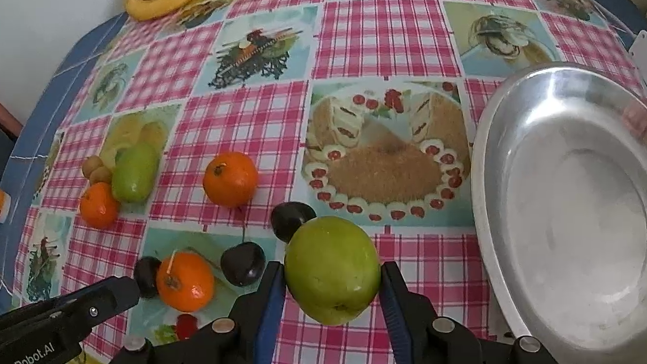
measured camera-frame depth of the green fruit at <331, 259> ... 104 mm
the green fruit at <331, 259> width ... 37 mm
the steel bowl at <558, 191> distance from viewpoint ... 155 mm
